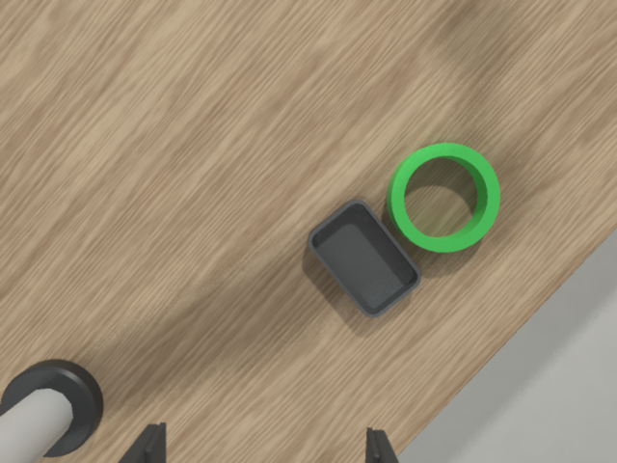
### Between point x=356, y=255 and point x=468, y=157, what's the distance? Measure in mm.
134 millimeters

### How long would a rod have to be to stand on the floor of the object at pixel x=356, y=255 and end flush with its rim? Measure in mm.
17 millimeters

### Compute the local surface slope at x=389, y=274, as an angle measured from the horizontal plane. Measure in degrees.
0°

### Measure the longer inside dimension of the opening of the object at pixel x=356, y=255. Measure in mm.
94 millimeters

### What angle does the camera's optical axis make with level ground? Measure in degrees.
85°

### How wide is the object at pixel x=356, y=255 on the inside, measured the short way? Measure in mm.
59 millimeters

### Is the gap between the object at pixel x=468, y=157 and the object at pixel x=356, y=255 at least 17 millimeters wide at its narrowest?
No

